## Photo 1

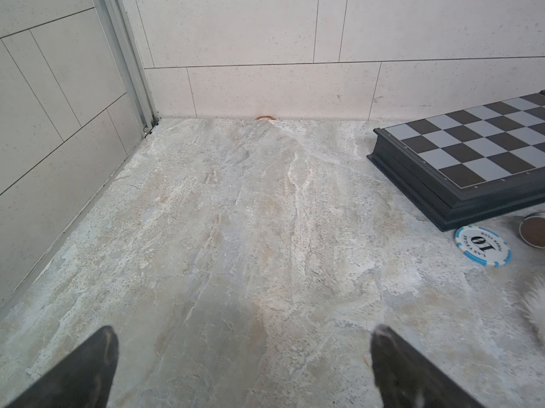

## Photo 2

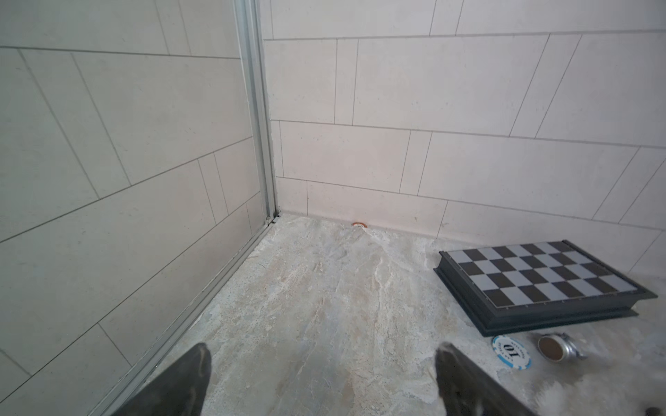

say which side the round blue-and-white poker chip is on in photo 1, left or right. right
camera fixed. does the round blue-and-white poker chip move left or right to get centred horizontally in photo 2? left
